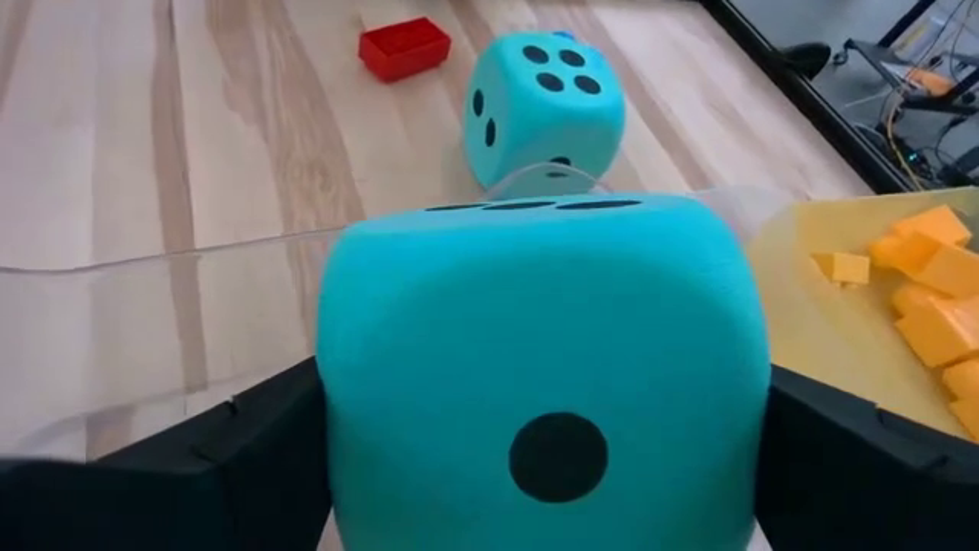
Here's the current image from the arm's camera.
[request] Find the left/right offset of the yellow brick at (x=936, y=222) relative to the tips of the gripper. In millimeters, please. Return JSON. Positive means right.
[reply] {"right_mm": 330}
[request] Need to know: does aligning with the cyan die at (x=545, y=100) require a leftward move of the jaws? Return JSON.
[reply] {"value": false}
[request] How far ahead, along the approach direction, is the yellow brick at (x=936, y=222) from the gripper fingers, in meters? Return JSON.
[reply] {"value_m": 0.272}
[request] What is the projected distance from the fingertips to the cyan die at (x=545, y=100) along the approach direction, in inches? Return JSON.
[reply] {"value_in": 7.8}
